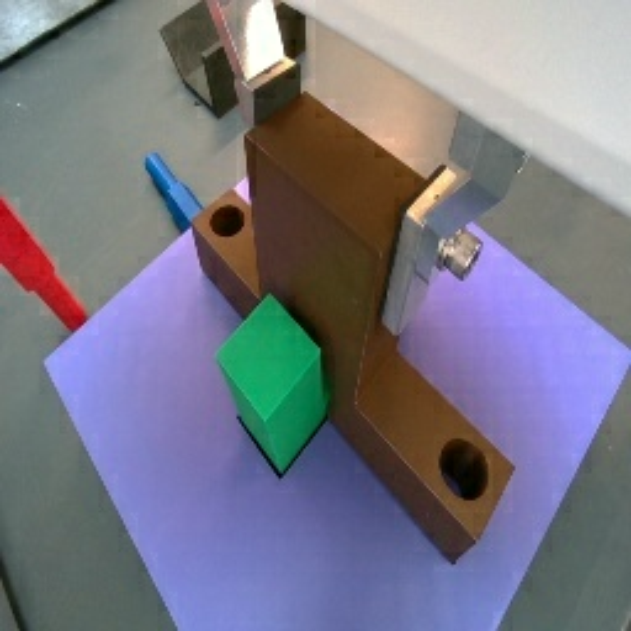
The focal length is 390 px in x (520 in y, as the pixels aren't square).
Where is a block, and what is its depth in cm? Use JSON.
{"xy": [272, 370], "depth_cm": 15.0}
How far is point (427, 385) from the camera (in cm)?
18.1
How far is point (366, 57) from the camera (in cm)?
40.3
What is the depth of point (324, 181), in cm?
13.1
